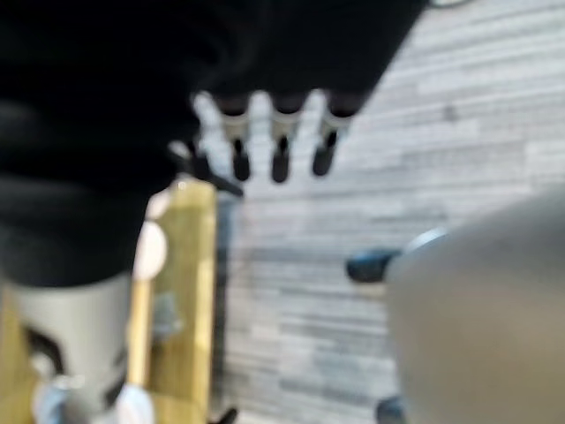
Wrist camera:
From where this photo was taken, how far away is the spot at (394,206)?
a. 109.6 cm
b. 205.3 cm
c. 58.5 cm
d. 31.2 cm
c. 58.5 cm
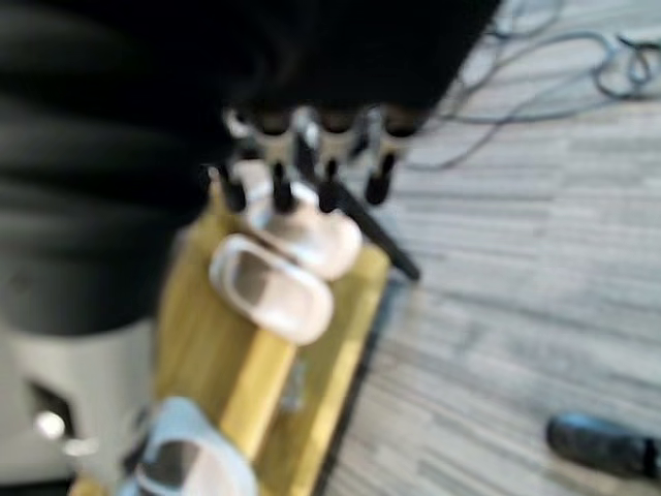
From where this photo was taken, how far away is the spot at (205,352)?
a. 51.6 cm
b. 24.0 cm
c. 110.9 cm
a. 51.6 cm
